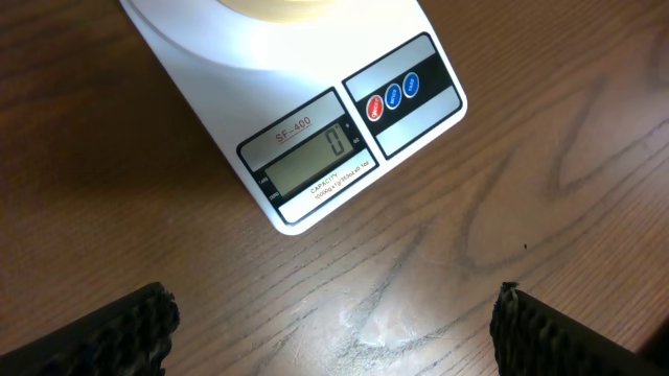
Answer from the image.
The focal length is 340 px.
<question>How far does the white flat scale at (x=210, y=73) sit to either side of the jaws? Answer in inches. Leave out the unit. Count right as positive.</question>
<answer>-3</answer>
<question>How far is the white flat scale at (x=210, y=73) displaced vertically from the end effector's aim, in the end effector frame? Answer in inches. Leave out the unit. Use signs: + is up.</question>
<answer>+2</answer>
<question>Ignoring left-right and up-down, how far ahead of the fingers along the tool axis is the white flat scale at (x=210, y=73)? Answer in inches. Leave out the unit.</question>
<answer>5</answer>
